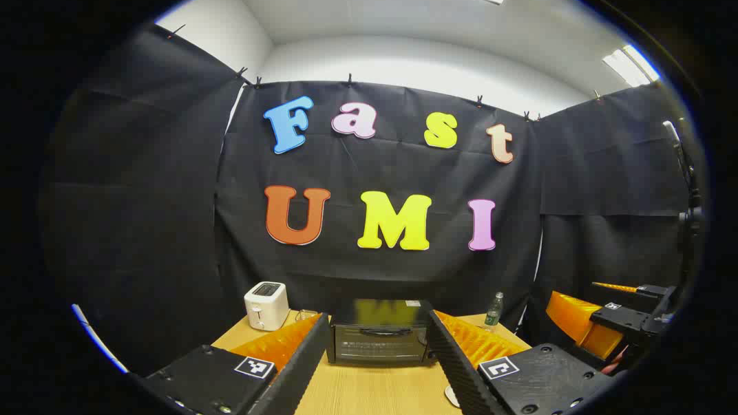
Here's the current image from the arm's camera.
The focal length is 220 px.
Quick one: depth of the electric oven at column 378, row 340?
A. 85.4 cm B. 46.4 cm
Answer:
B
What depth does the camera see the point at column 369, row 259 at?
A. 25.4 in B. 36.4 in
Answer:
B
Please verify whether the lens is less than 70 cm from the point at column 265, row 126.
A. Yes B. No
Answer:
B
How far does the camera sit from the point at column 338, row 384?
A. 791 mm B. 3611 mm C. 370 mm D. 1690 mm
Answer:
C
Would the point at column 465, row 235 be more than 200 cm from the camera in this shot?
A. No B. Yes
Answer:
A
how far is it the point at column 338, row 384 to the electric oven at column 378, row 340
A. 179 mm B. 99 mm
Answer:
A
